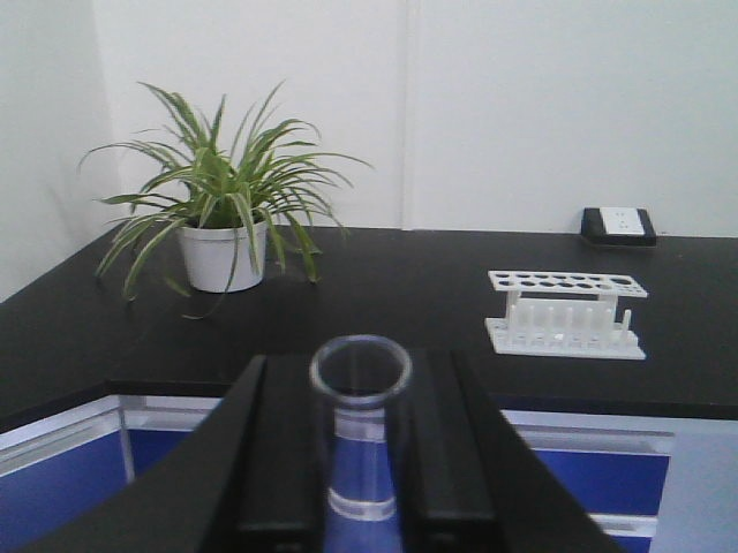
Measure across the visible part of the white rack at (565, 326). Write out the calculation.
True size ≈ 13.0 cm
Opposite edges: (564, 356), (568, 272)
Size in pixels = √((568 − 564)² + (356 − 272)²) = 84 px
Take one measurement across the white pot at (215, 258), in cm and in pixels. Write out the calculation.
True size ≈ 14.4 cm
Opposite edges: (184, 261), (265, 255)
Size in pixels = √((265 − 184)² + (261 − 255)²) = 81 px
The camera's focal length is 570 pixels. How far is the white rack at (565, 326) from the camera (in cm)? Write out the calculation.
Distance from the camera = focal length × true size ÷ size in pixels = 570 × 13.0 ÷ 84 = 88.2 cm
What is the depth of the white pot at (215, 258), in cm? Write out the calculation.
Distance from the camera = focal length × true size ÷ size in pixels = 570 × 14.4 ÷ 81 = 101.3 cm
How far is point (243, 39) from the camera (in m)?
1.306
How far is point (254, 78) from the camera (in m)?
1.334
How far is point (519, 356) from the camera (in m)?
0.840
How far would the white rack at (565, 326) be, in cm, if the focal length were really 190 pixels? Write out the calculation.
Distance from the camera = focal length × true size ÷ size in pixels = 190 × 13.0 ÷ 84 = 29.4 cm
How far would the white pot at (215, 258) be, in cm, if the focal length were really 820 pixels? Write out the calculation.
Distance from the camera = focal length × true size ÷ size in pixels = 820 × 14.4 ÷ 81 = 145.8 cm
